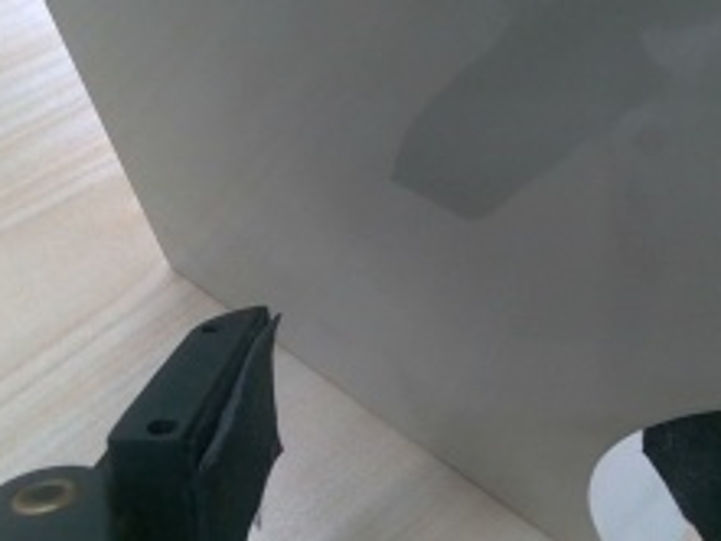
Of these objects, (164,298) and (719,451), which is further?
(164,298)

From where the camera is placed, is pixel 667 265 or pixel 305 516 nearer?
pixel 667 265

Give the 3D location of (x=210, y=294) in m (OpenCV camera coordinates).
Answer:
(-0.037, 0.006, 0.180)

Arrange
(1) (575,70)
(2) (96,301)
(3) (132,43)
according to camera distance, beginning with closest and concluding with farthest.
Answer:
(1) (575,70), (3) (132,43), (2) (96,301)

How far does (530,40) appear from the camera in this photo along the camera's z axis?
0.058 m

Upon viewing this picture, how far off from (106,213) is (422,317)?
0.404ft

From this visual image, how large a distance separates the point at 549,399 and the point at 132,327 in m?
0.117

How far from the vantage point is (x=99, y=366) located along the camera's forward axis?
17.1 cm

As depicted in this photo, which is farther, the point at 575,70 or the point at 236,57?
the point at 236,57

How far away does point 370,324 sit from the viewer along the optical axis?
4.75 inches

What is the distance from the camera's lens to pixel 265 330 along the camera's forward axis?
0.099 metres

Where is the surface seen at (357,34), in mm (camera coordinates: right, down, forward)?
(0, -23, 71)

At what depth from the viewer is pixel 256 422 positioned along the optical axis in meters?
0.091

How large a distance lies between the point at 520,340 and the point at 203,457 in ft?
0.133

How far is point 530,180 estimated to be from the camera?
69 mm

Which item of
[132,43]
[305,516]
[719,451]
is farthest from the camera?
[305,516]

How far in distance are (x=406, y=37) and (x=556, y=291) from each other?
0.031 metres

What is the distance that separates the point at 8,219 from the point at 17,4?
0.086 meters

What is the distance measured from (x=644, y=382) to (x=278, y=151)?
0.175ft

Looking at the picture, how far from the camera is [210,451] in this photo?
2.97 inches

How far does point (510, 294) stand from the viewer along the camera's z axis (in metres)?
0.083

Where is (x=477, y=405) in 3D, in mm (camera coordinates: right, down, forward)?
(19, 22, 114)

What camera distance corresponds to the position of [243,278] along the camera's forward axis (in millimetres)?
158
